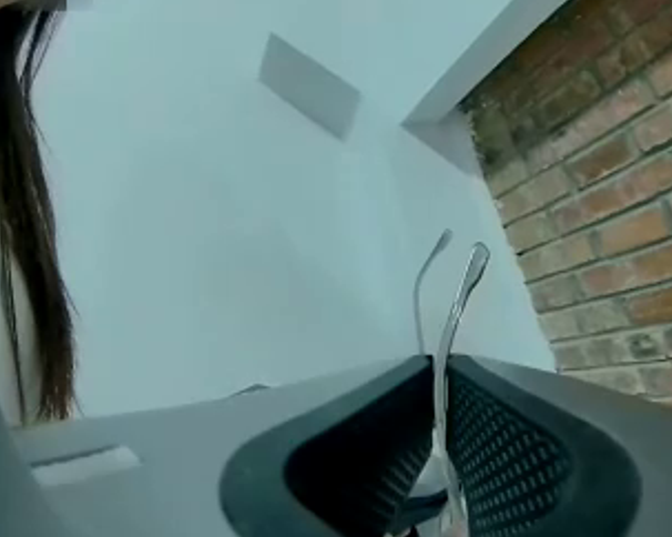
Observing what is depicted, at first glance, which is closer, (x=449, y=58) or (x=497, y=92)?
(x=449, y=58)

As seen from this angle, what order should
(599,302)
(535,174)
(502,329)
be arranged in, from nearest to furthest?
(599,302)
(535,174)
(502,329)

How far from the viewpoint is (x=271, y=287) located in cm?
55.6

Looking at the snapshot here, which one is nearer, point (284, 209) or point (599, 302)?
point (599, 302)

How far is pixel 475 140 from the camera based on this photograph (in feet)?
1.993

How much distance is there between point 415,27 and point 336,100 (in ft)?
0.706

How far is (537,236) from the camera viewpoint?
51.5 cm

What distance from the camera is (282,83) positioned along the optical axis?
633 mm

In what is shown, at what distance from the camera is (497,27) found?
348mm

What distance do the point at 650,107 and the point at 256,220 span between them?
2.065 feet

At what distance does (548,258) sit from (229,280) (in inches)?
20.84

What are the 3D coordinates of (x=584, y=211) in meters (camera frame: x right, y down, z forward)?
(0.379, -0.075, 0.416)

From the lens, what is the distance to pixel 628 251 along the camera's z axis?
14.15 inches

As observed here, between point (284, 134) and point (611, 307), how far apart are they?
2.114 ft

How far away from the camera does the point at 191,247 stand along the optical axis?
548mm

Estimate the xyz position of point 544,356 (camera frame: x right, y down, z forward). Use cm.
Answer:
(37.0, 18.1, 54.4)

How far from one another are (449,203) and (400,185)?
99 mm

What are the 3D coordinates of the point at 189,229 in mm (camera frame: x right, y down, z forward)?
(-237, -55, 554)

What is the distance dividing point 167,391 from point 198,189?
31.1 cm

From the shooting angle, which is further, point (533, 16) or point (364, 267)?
point (364, 267)

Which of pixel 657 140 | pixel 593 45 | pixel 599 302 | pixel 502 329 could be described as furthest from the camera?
pixel 502 329

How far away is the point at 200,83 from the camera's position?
0.610m

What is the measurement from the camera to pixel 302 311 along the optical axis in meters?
0.554
